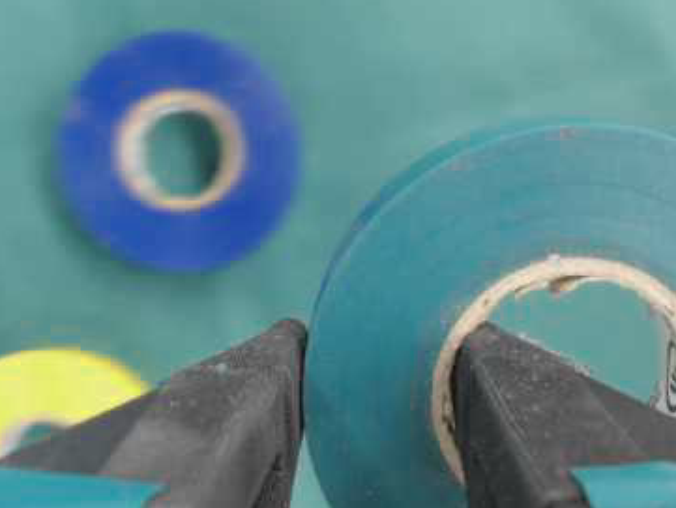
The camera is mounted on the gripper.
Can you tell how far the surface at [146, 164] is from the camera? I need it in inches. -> 15.6 in
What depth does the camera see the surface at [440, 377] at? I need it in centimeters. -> 14.6 cm
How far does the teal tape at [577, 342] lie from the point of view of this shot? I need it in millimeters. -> 393 mm
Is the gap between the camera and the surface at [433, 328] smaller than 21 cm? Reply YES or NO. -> YES
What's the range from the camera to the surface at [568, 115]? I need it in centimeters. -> 39.9 cm
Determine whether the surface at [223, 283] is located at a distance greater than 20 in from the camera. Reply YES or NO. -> NO
